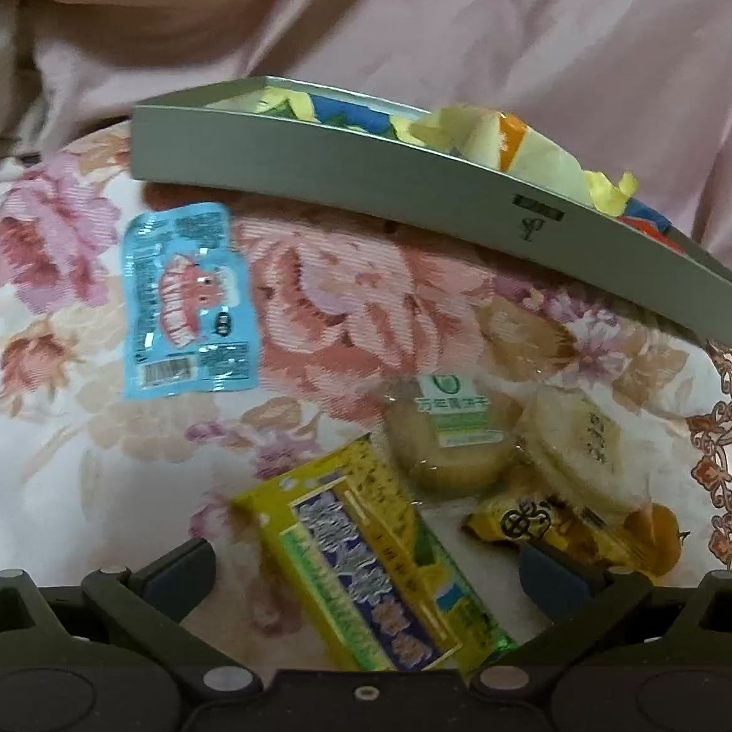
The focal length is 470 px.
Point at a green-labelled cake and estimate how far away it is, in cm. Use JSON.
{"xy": [451, 437], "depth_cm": 18.5}
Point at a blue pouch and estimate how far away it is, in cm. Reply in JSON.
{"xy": [189, 301], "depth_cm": 19.8}
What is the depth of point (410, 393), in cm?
19.8
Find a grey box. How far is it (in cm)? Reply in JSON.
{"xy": [337, 166], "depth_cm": 17.3}
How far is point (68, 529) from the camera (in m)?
0.144
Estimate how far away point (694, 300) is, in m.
0.202
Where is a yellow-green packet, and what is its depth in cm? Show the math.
Location: (381, 563)
Opposite edges: (308, 615), (431, 533)
Span in pixels = √((431 - 308)² + (615 - 533)²) = 148 px
True span ≈ 5.1 cm
Depth = focal length · true span / span in pixels = 470 · 5.1 / 148 = 16.2 cm
